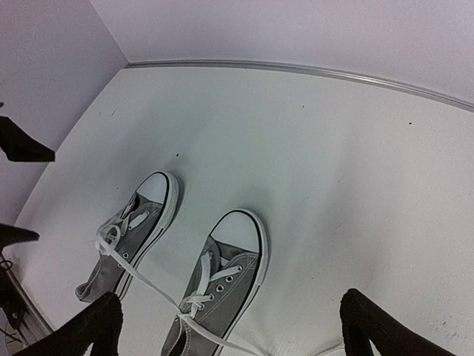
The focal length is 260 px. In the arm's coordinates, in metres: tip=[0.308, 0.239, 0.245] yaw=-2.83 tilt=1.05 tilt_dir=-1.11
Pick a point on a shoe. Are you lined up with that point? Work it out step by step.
Shoe: at (129, 233)
Going straight down, the gripper lands at: (283, 316)
Gap right in the picture ≈ -0.218 m
Gap up in the picture ≈ 0.120 m
Picture right, in the arm's axes = (cos(yaw), sin(yaw)) = (cos(-2.83), sin(-2.83)) = (-0.952, -0.307)
Picture up, in the arm's axes = (-sin(yaw), cos(yaw)) = (0.307, -0.952)
Move = gap right × picture right + gap up × picture up = -0.218 × (-0.952, -0.307) + 0.120 × (0.307, -0.952) = (0.244, -0.047) m
Target = tip + move = (0.308, 0.239) + (0.244, -0.047) = (0.552, 0.192) m
Length of the move = √(0.244² + (-0.047)²) = 0.248 m
Lined up (within 0.02 m)? 0.248 ≥ 0.02, so no
